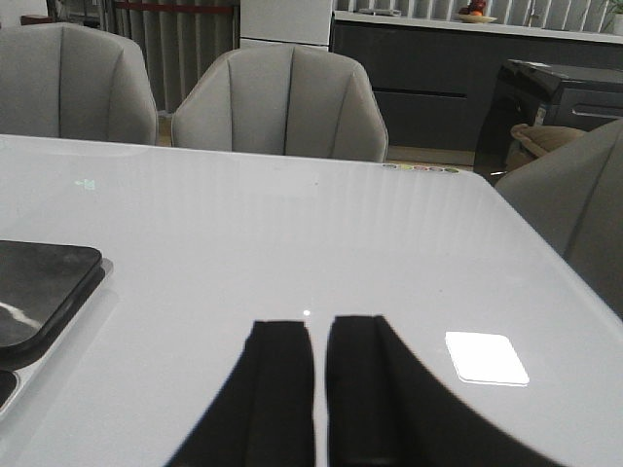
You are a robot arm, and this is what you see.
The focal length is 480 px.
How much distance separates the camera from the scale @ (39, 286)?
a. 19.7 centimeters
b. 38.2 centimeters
b
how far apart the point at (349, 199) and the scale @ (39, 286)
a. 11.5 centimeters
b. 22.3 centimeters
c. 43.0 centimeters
c
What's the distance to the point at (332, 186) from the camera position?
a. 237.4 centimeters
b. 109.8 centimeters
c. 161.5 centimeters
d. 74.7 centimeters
d
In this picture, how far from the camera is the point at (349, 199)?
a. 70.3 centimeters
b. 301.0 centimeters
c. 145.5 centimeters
a
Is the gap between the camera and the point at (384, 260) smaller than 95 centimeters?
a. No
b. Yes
b
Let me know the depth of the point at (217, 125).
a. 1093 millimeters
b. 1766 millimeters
a
